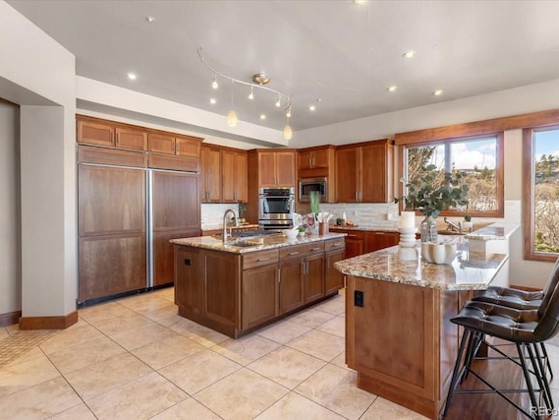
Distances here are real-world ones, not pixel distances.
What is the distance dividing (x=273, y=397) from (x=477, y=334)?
1.41 meters

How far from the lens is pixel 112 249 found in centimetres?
387

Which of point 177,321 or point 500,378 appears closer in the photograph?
point 500,378

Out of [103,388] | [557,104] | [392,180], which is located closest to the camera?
[103,388]

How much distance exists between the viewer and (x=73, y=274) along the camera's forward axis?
3.14 metres

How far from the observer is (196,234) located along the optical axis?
479 centimetres

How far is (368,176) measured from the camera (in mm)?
5224

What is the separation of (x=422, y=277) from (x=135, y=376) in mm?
2110

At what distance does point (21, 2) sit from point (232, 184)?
367cm

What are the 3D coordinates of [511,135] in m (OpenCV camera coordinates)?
(3.13, -1.01, 4.09)

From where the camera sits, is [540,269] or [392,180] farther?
[392,180]

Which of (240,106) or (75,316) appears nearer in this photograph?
(75,316)

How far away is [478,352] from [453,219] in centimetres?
259

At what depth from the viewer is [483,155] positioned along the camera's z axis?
14.6 ft

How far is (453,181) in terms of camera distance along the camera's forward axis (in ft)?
7.36

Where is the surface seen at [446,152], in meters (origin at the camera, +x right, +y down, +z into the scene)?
(2.60, -0.89, 4.73)

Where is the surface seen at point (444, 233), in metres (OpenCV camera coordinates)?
(2.29, 0.33, 4.20)

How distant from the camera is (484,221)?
4342 mm

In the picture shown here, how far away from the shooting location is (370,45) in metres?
2.94

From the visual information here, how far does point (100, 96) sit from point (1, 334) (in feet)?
9.14

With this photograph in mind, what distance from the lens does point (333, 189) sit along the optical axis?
18.5 ft

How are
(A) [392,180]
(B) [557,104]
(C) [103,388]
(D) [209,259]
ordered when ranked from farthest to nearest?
(A) [392,180]
(B) [557,104]
(D) [209,259]
(C) [103,388]

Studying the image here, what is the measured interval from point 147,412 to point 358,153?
467cm
